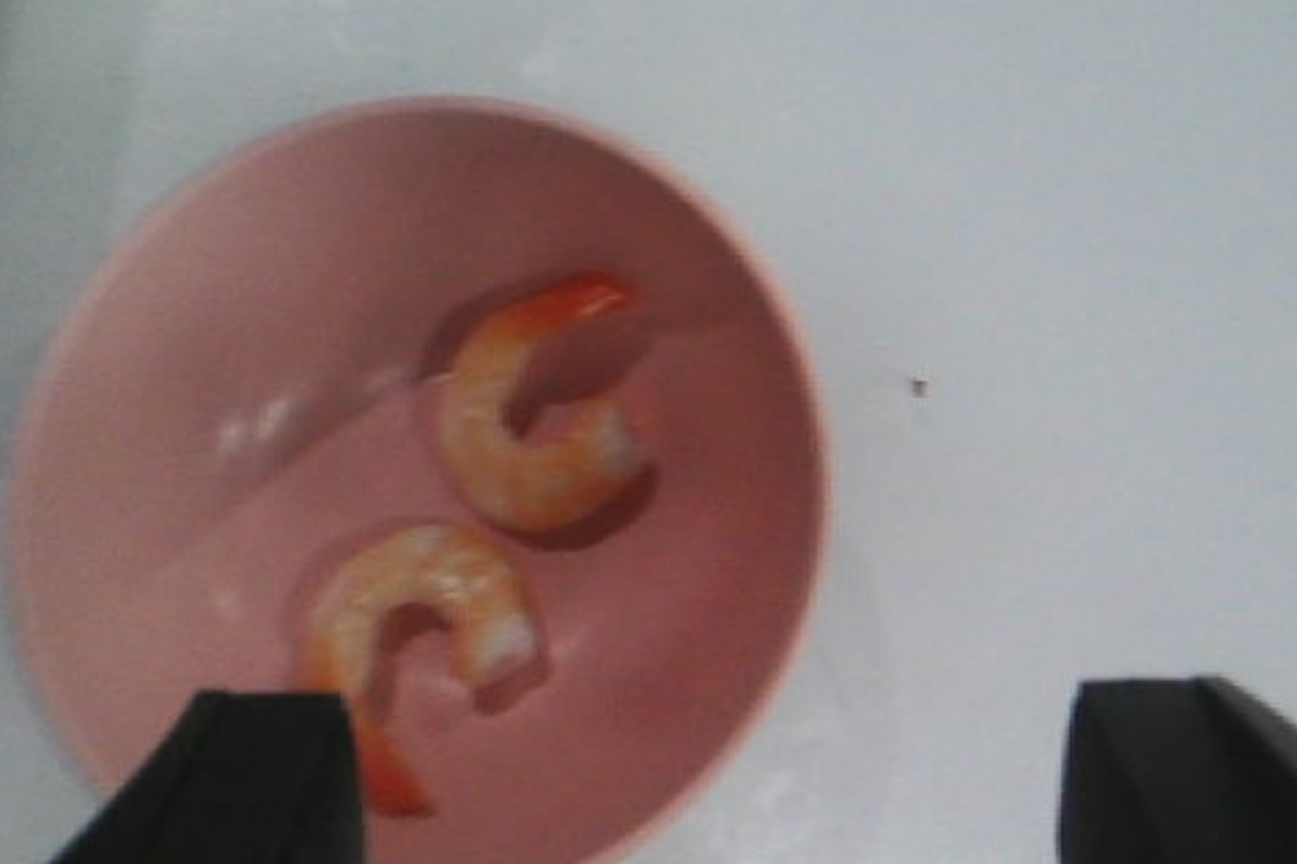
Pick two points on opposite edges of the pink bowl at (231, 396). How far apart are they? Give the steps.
Actual size ≈ 13.1 cm
Opposite edges: (72, 319), (777, 675)
Size in pixels = √((777 - 72)² + (675 - 319)²) = 790 px
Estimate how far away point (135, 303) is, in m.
0.232
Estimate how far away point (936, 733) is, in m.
0.279
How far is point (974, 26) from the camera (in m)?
0.299
